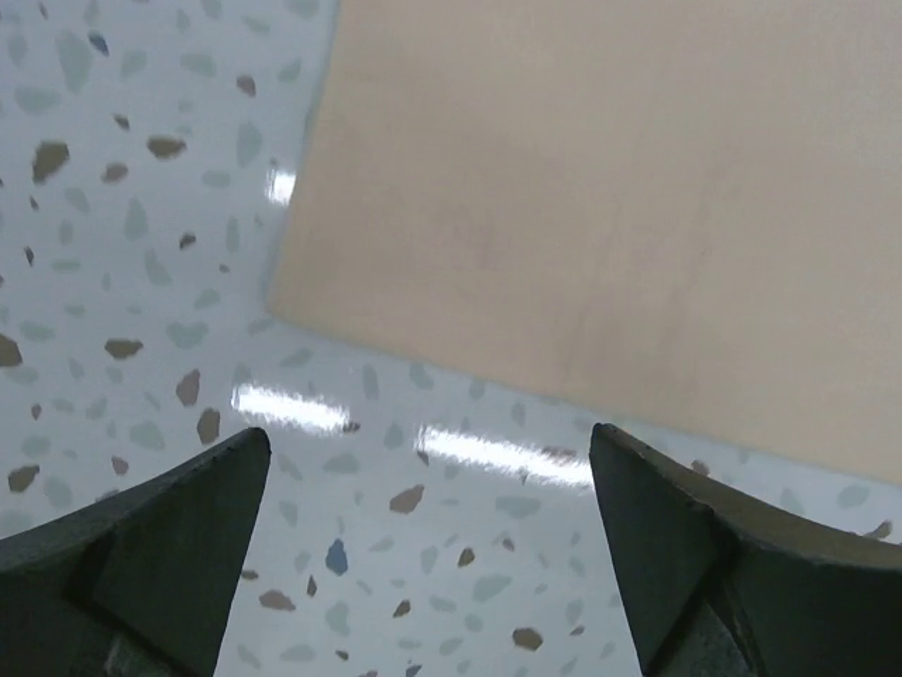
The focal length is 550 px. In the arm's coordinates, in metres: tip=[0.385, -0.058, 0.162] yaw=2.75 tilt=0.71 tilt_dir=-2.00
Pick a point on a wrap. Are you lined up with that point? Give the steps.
Wrap: at (608, 212)
Spot straight below the gripper: (432, 351)
Gap right in the image: about 0.093 m
Gap up in the image: about 0.075 m
Image right, in the arm's axes = (cos(yaw), sin(yaw)) = (cos(2.75), sin(2.75)) = (-0.924, 0.382)
Image up, in the arm's axes = (-sin(yaw), cos(yaw)) = (-0.382, -0.924)
Move = gap right * image right + gap up * image up = 0.093 * (-0.924, 0.382) + 0.075 * (-0.382, -0.924) = (-0.115, -0.034) m
New position = tip + move = (0.385, -0.058) + (-0.115, -0.034) = (0.270, -0.092) m
Length of the move = sqrt((-0.115)^2 + (-0.034)^2) = 0.120 m
Lined up (within 0.02 m)? 0.120 >= 0.02, so no
